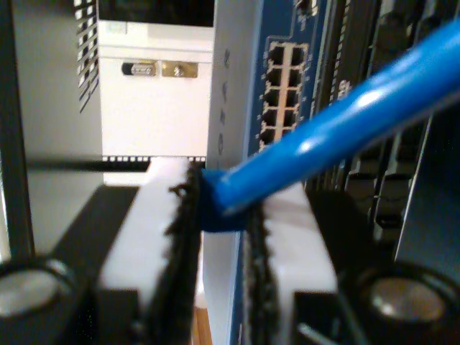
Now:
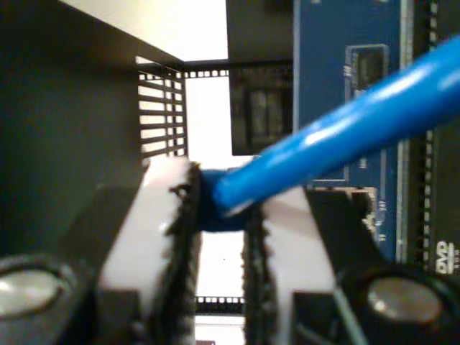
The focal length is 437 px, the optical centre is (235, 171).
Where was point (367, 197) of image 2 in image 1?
[301, 51]
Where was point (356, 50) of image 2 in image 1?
out of view
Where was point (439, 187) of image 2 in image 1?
[345, 47]
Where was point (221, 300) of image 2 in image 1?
[113, 160]
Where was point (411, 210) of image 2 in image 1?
[327, 61]
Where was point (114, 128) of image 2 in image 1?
out of view
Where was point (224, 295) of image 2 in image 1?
[115, 156]
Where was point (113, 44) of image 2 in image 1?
out of view
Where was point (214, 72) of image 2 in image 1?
out of view
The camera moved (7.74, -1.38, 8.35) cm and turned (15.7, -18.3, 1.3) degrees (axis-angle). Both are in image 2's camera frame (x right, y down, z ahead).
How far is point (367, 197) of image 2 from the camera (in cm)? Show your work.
Match in image 1: (301, 51)
Lens distortion: small
With the camera's turn undone = (301, 51) rotated by (-15.7, 18.3, -1.3) degrees = (450, 166)
Disparity in x = 450 − 367 = 83 px
Pixels from centre = 450 − 235 = 215 px
Depth = (focal length × move right − pixels from centre × move ahead) ÷ disparity = (437 × 7.74 − 215 × 8.35) ÷ 83 = (3382.38 − 1795.25) ÷ 83 = 1587.13 ÷ 83 = 19.1 cm
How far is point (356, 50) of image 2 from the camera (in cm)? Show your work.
Match in image 1: out of view, so can't triangulate
Estimated depth ≈ 18.5 cm
